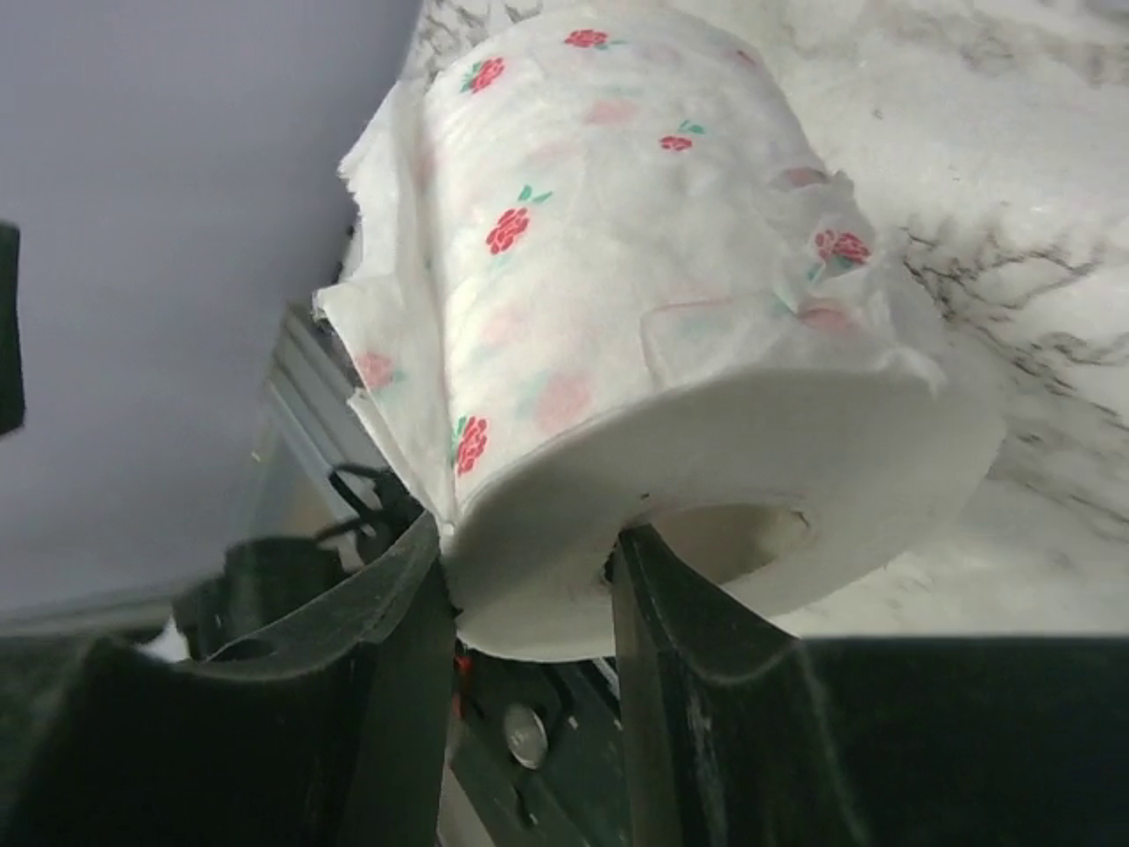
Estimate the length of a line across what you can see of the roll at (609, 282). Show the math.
Actual span: about 14.7 cm
Opposite edges: (491, 40), (773, 615)
Span in pixels = sqrt((773 - 491)^2 + (615 - 40)^2) = 640 px
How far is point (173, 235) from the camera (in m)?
0.47
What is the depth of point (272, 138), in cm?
47.1
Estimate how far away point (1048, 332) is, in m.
0.20
